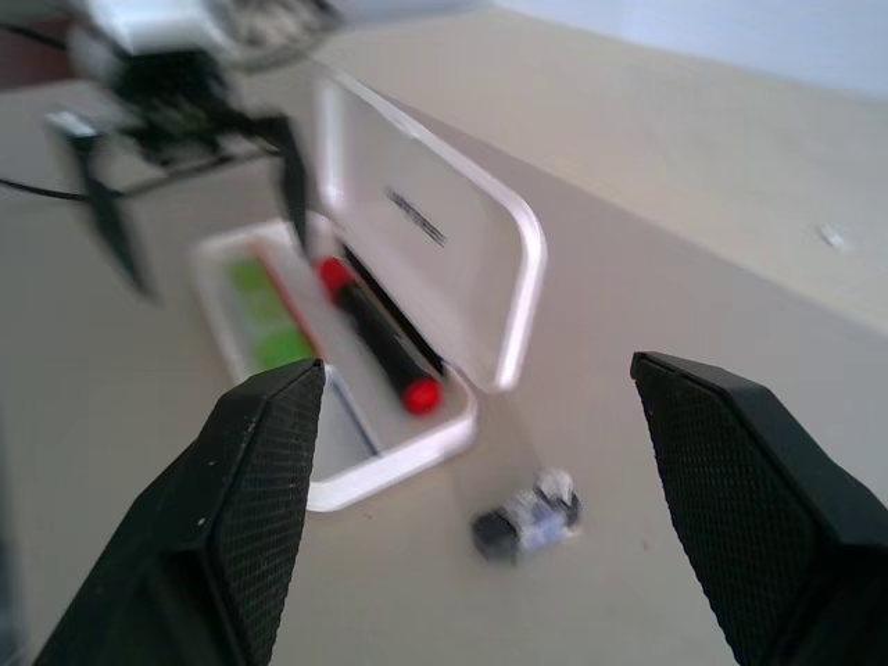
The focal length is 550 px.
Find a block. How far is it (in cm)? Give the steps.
Location: (526, 522)
Opposite edges: (481, 554), (575, 491)
Apparent size = √((575 - 481)² + (554 - 491)²) = 113 px
True size ≈ 4.0 cm
Distance = focal length · true size / apparent size = 550 · 4.0 / 113 = 19.5 cm
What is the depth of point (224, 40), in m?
0.232
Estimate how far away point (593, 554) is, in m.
0.199
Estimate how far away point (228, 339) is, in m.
0.286
